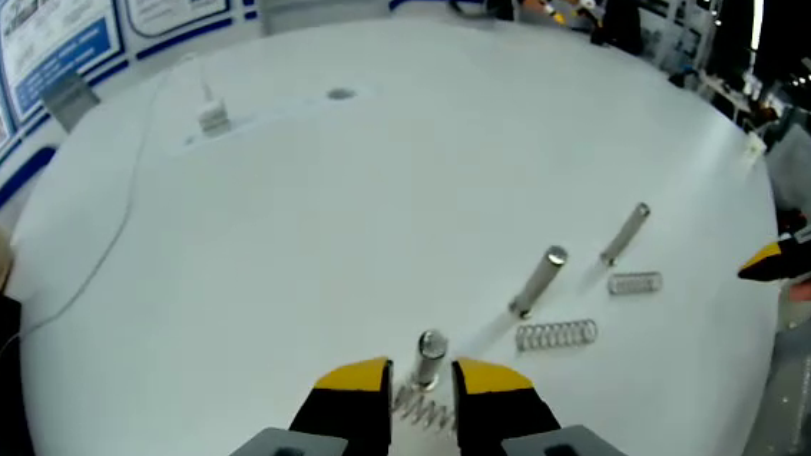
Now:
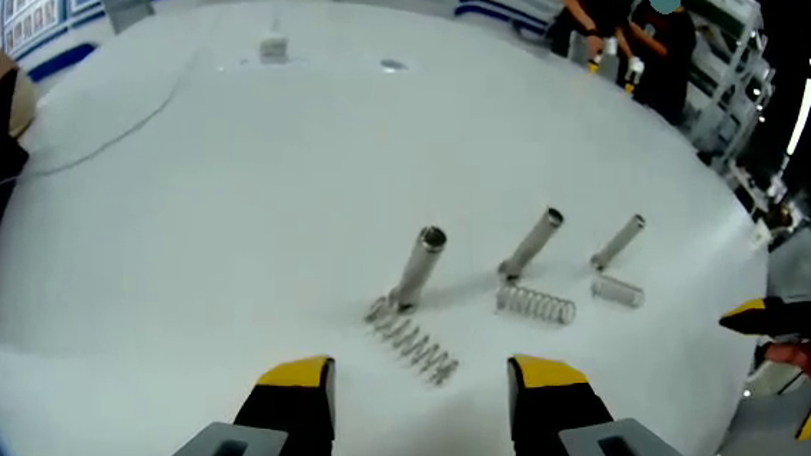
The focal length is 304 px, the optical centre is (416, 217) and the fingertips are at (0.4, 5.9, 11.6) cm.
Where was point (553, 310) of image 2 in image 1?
[574, 334]
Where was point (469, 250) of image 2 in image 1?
[474, 296]
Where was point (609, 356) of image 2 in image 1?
[636, 356]
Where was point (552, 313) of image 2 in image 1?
[574, 337]
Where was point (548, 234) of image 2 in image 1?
[553, 272]
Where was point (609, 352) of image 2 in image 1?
[635, 351]
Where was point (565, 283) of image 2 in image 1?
[579, 295]
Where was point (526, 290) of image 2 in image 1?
[542, 325]
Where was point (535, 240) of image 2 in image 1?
[541, 279]
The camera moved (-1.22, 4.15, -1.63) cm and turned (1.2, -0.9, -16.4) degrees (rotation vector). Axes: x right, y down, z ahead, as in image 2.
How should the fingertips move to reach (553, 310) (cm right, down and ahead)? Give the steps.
Same point in image 1: (574, 334)
Lens distortion: too large to triangulate
Depth ≈ 17.0 cm
Right of the camera ≈ 8.6 cm
Down from the camera ≈ 5.8 cm
From the fingertips = (right, down, depth) - fingertips = (8.6, 5.8, 17.0) - (0.4, 5.9, 11.6) = (8.2, -0.1, 5.4) cm
Would the fingertips close on that exact spot? no
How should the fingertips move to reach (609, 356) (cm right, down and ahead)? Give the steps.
Same point in image 1: (636, 356)
Lens distortion: too large to triangulate
Depth ≈ 16.3 cm
Right of the camera ≈ 13.4 cm
Down from the camera ≈ 9.6 cm
From the fingertips = (right, down, depth) - fingertips = (13.4, 9.6, 16.3) - (0.4, 5.9, 11.6) = (13.0, 3.7, 4.7) cm
Would the fingertips close on that exact spot? no
